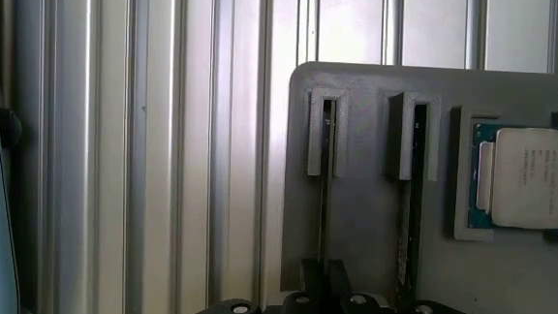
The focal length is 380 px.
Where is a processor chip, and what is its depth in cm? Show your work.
Pixel: (531, 177)
Edges: (535, 229), (544, 128)
Apparent size = √((544 - 535)² + (229 - 128)²) = 101 px
Real size ≈ 4.3 cm
Depth = focal length × real size / apparent size = 380 × 4.3 / 101 = 16.2 cm
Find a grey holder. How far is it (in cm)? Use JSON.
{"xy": [367, 209], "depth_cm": 17.2}
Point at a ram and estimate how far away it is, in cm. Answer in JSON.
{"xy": [325, 199], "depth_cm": 17.1}
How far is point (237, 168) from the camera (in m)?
0.181
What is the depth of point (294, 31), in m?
0.179
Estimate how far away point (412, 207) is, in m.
0.167
